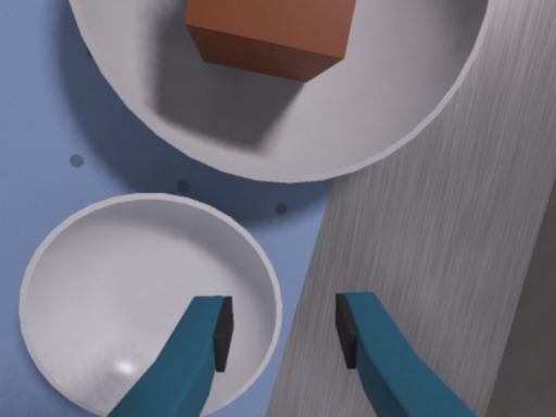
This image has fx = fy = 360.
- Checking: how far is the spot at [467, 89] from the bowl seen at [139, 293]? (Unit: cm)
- 22.7 centimetres
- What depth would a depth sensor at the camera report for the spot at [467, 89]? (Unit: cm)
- 21.2 centimetres
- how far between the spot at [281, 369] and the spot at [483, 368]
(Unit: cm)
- 14.6 centimetres
